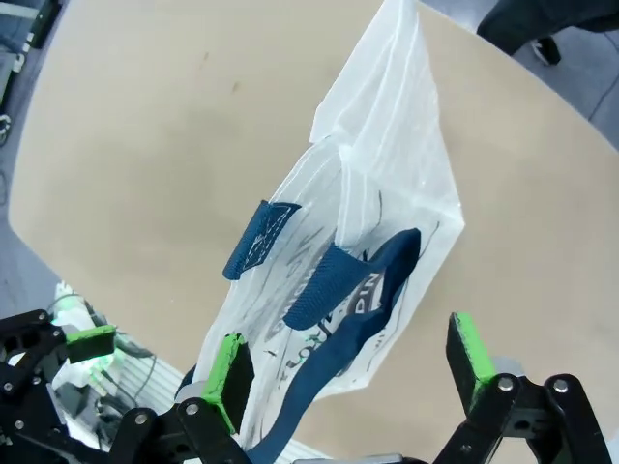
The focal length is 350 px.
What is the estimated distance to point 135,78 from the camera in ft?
1.278

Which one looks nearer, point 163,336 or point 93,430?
point 163,336

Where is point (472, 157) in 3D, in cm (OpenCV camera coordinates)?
(17.5, -8.9, 34.5)

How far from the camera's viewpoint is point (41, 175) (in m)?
0.457

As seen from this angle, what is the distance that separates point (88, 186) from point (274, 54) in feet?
1.072

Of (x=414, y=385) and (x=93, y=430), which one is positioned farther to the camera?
(x=93, y=430)

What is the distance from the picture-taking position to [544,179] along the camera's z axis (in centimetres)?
33.3

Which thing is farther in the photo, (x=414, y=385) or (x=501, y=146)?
(x=414, y=385)

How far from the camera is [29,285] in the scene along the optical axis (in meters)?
1.787

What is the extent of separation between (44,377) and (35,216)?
480 mm

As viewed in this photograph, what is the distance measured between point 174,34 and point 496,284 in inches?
19.75

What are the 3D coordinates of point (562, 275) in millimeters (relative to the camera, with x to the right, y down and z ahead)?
(311, 44, 353)

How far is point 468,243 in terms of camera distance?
1.208 feet

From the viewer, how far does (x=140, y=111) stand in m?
0.400

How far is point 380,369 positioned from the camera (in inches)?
16.79

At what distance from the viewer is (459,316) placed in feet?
0.383

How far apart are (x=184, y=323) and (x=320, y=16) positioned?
17.07 inches
